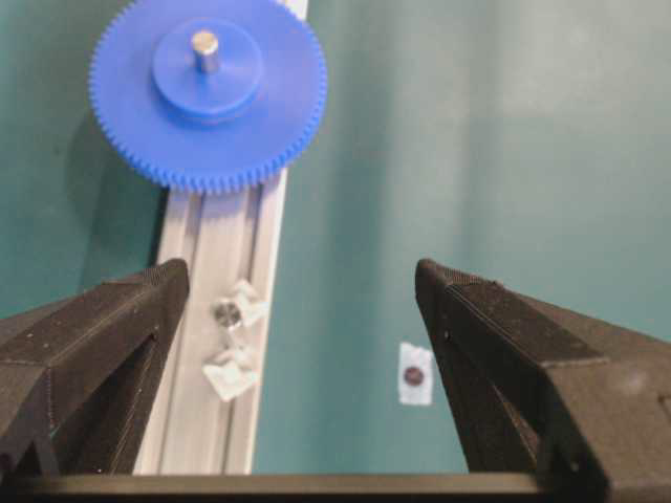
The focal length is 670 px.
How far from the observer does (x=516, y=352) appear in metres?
0.099

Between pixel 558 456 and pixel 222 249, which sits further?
pixel 222 249

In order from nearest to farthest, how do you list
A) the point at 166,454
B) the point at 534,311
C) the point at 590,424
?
the point at 590,424
the point at 534,311
the point at 166,454

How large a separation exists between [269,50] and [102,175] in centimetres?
12.6

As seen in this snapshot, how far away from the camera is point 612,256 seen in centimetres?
38.8

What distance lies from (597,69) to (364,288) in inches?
8.41

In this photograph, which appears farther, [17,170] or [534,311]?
[17,170]

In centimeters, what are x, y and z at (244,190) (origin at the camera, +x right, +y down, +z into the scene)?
(-4.2, -3.1, 35.8)

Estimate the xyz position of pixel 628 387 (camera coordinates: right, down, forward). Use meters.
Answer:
(0.041, 0.019, 0.089)

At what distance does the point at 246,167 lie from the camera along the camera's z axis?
0.329 metres

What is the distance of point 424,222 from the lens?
38.7 centimetres

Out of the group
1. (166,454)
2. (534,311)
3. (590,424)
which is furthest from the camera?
(166,454)

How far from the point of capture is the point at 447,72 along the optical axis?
16.45 inches

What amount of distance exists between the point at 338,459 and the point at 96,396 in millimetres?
221

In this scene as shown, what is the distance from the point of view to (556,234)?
39.1 centimetres

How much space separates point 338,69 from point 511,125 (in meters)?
0.112

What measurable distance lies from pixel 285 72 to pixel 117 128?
0.290 ft

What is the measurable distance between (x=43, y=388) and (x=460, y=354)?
0.265 ft

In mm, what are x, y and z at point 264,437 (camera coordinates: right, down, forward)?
(-29, 96, 335)

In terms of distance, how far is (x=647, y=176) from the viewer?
0.408 m

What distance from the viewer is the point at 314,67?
1.128 ft

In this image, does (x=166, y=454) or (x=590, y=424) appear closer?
(x=590, y=424)

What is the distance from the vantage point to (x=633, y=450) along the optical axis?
84 millimetres
